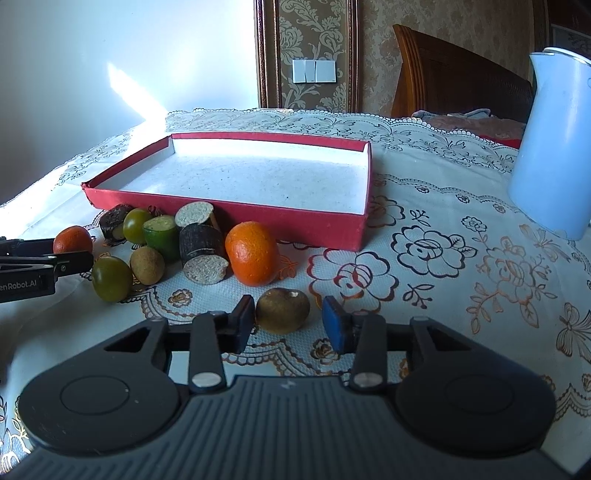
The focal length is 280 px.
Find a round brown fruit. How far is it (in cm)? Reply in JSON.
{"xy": [283, 310], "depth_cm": 14.5}
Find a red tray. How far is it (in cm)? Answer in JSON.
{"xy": [296, 225], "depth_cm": 21.1}
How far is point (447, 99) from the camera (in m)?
1.054
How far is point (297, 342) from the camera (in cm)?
15.1
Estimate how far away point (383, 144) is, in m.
0.426
